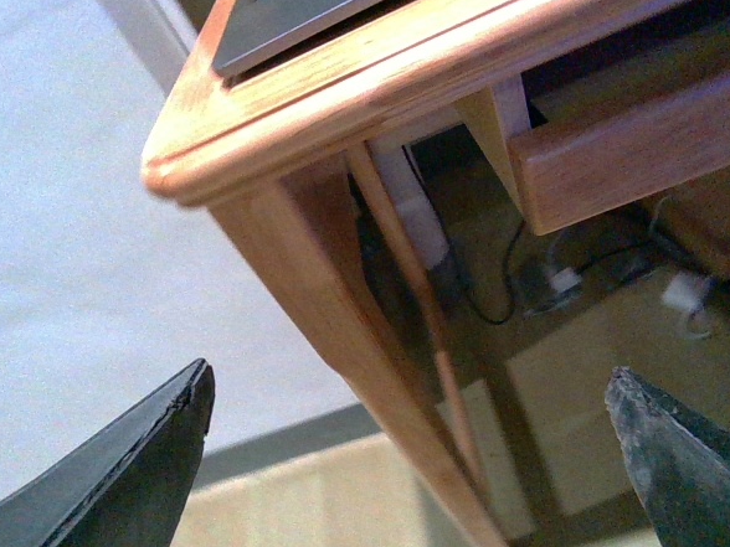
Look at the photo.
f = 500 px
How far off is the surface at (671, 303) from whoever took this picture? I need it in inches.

34.3 in

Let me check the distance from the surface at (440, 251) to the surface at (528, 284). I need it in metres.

0.216 m

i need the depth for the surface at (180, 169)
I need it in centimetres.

19.6 cm

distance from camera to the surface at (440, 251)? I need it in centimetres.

96.9 cm

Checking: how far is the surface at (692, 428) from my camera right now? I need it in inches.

3.1 in

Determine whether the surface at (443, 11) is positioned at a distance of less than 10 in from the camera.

Yes

